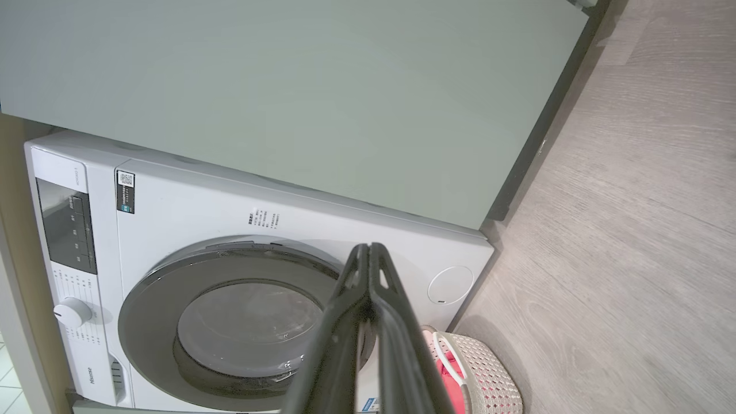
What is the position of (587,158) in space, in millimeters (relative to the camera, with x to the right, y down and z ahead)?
(404, -134, 507)

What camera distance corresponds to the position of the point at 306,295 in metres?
0.57

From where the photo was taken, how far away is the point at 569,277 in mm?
495

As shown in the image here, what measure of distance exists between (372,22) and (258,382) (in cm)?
77.1

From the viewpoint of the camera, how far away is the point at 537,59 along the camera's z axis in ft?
1.55

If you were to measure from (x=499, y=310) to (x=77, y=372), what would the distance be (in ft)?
3.19

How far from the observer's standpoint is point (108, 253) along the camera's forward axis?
0.47 m

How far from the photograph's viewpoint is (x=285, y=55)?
1.298 feet

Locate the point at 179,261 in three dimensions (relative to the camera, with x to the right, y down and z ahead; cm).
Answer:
(-30.9, 4.9, 45.2)

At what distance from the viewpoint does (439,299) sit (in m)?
0.67

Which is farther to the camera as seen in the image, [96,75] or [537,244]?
[537,244]

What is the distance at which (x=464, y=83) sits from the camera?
1.521 ft

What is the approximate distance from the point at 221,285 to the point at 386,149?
0.39 meters

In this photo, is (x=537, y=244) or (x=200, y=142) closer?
(x=200, y=142)

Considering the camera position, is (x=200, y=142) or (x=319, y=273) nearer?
(x=200, y=142)

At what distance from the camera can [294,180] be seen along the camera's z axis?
1.574 feet

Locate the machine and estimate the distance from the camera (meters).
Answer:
(190,201), 0.448 meters

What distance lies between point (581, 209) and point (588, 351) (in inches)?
9.57
